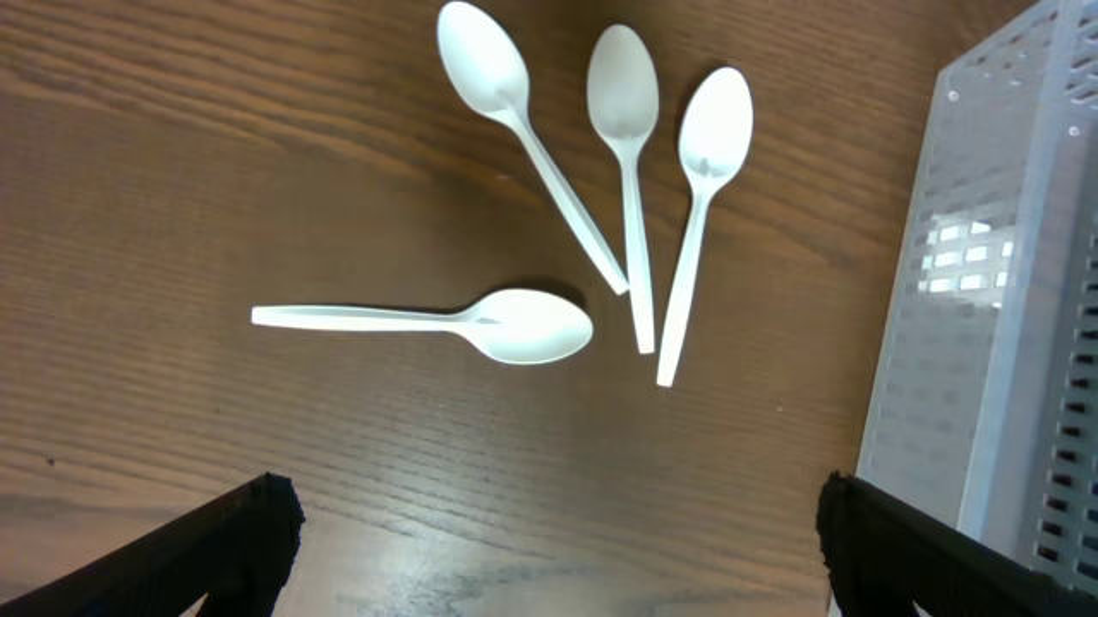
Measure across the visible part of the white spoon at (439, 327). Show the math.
Real size ≈ 15.9 cm
Edge pixels: (275, 327), (592, 327)
Apparent size = 592 − 275 = 317 px
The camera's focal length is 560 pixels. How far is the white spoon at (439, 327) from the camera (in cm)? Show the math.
Distance = focal length × real size / apparent size = 560 × 15.9 / 317 = 28.1 cm
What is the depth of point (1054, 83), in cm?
23.2
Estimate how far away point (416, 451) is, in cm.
28.3
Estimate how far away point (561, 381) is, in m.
0.292
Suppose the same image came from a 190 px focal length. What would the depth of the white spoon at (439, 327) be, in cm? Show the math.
Distance = focal length × real size / apparent size = 190 × 15.9 / 317 = 9.5 cm
